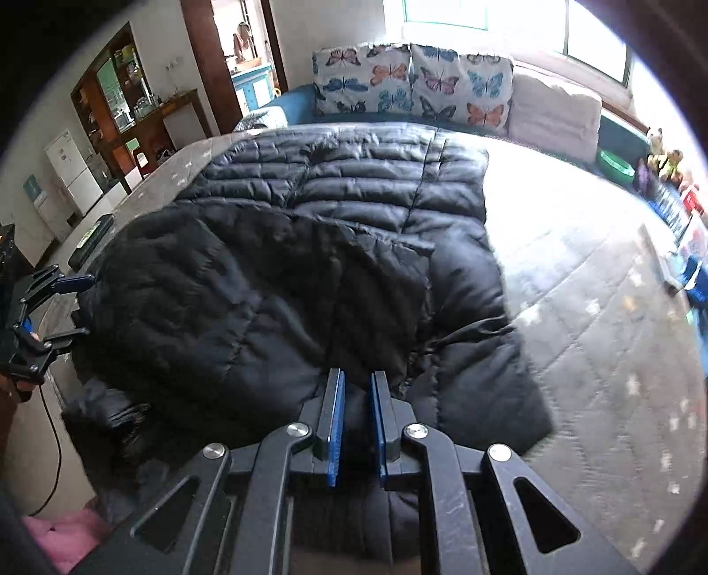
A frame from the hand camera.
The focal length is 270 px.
What depth does the camera see pixel column 488, row 130 at? Use centimeters. Number only. 116.6
Compute the depth of pixel column 223, row 378 in camera coordinates. Use centimeters. Number only. 13.7
At what distance from the camera does pixel column 301, row 114 appear? Use centimeters. Number only. 127.3
Let me know the depth of pixel column 211, row 240. Use centimeters. Number only. 18.6
Range to pixel column 335, row 452? Use centimeters. Number only. 7.3
Estimate the distance between the camera and pixel column 459, row 186. Use centimeters. Number only. 27.0
Can you tell how far pixel column 170, row 365 is from the camera? Use centimeters. Number only. 13.6
What's the spatial distance between pixel column 488, row 130 and pixel column 301, row 114? Use centimeters. Number only. 108.1
